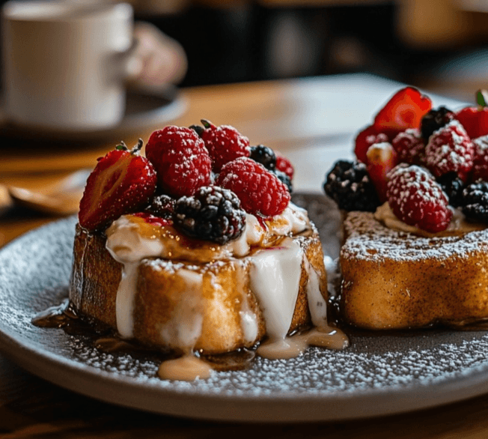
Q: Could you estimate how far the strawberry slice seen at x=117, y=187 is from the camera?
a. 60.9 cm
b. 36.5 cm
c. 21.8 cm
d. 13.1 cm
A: b
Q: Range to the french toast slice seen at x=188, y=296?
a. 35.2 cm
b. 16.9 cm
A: a
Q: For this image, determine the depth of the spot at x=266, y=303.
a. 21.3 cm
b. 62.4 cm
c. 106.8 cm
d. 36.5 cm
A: d
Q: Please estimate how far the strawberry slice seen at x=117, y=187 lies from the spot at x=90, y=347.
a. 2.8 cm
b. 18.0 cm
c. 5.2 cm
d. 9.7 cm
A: c
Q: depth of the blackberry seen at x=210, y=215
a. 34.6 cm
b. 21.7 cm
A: a
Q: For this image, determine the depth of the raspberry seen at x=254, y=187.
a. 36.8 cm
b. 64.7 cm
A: a
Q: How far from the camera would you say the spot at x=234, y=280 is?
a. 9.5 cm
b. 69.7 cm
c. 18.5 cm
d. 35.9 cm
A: d
